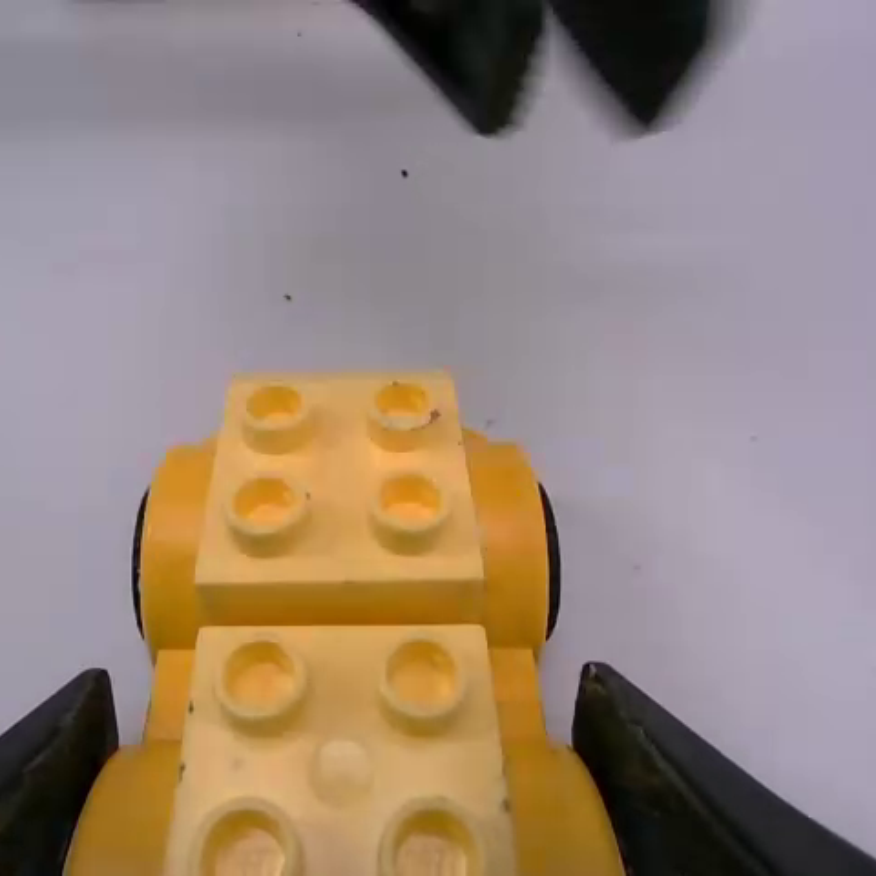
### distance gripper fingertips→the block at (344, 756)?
27mm

